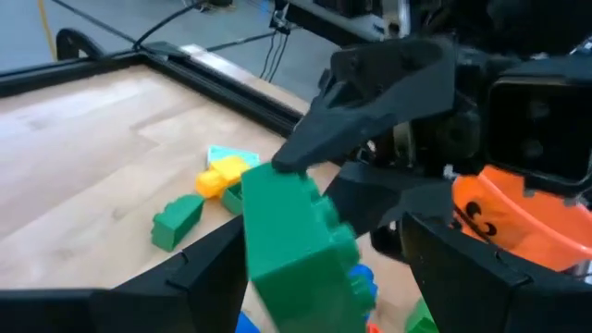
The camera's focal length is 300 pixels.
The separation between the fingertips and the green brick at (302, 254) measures 3.8 cm.
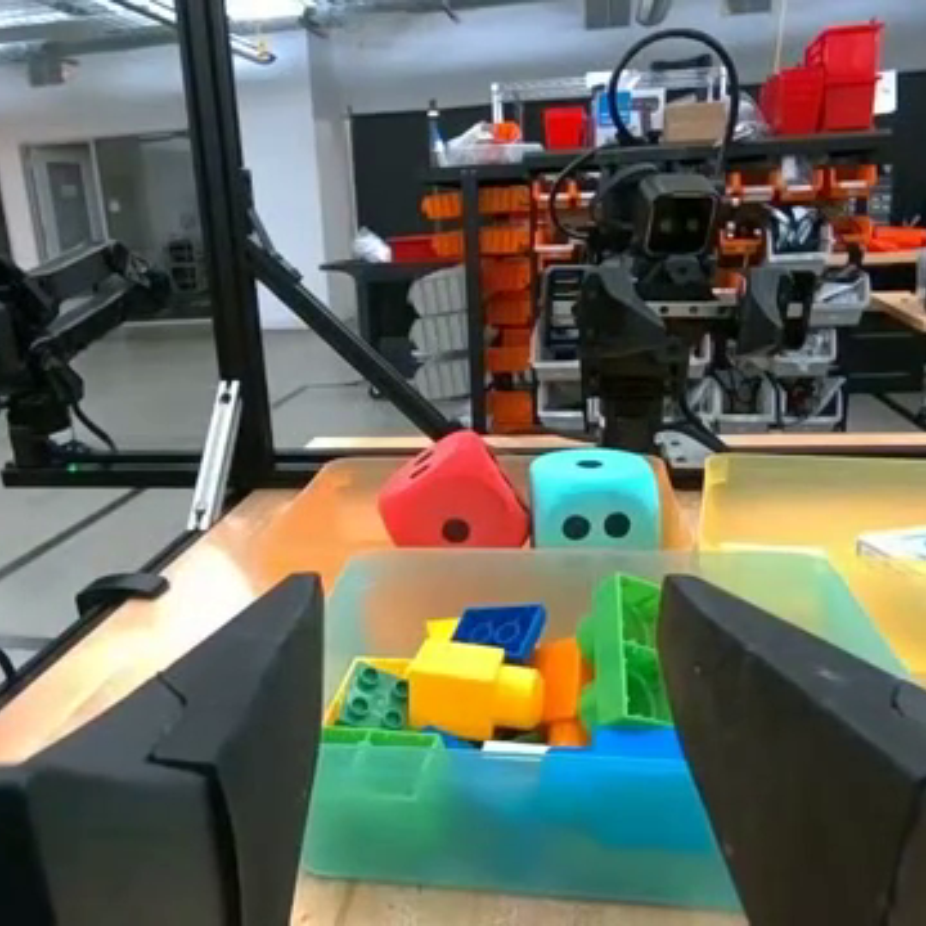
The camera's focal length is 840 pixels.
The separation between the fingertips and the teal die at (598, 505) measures 41.8 cm.
